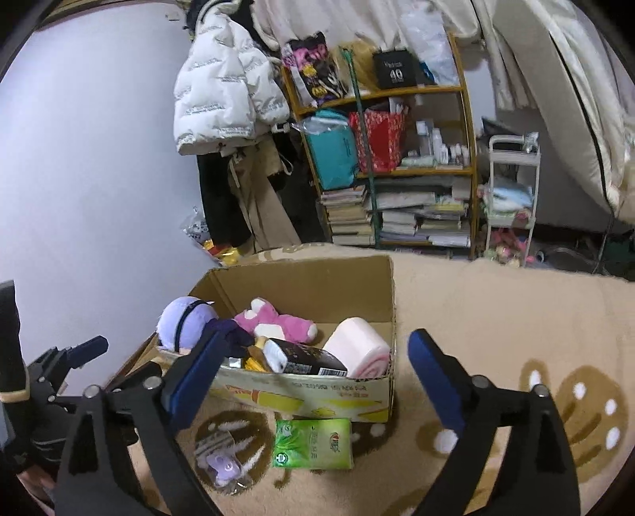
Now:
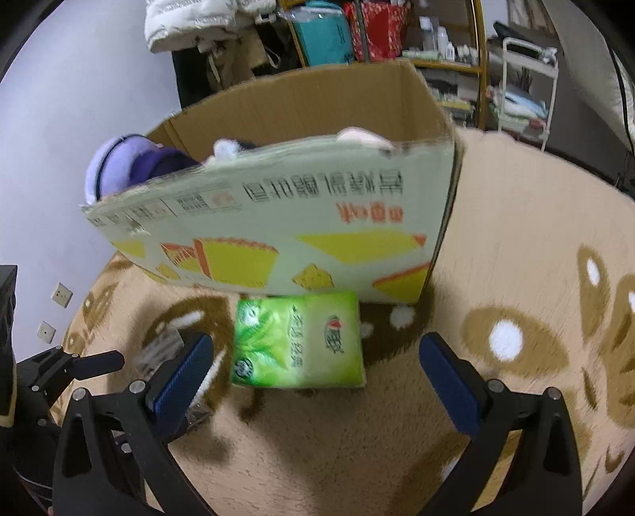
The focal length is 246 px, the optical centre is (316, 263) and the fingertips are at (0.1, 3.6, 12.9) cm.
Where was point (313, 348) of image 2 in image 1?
[323, 449]
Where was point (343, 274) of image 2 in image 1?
[341, 411]
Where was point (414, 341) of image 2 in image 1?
[383, 444]
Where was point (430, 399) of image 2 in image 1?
[393, 476]
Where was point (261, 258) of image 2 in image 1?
[294, 402]
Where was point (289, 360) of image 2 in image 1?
[309, 454]
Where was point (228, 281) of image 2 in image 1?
[268, 406]
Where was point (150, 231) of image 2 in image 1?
[221, 378]
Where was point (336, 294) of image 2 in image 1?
[337, 419]
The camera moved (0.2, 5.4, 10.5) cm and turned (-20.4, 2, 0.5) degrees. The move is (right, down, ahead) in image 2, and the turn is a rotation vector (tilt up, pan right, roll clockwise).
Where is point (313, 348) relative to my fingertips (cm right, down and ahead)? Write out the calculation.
In image 1: (323, 449)
Lens distortion: too large to triangulate
Depth by eye ≈ 11.9 cm
Right of the camera ≈ -0.1 cm
Down from the camera ≈ 4.3 cm
From the fingertips = (right, down, depth) − fingertips = (-0.1, 4.3, 11.9) − (0.1, 3.6, 12.9) = (-0.2, 0.7, -1.0) cm
Between the fingers? yes
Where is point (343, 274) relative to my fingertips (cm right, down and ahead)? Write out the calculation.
In image 1: (341, 411)
Lens distortion: too large to triangulate
Depth by eye ≈ 12.8 cm
Right of the camera = (x − centre x) × depth ÷ focal length = (343 − 316) × 12.8 ÷ 246 = 1.4 cm
Down from the camera = (y − centre y) × depth ÷ focal length = (274 − 263) × 12.8 ÷ 246 = 0.6 cm
From the fingertips = (right, down, depth) − fingertips = (1.4, 0.6, 12.8) − (0.1, 3.6, 12.9) = (1.3, -3.0, -0.1) cm
Between the fingers? no
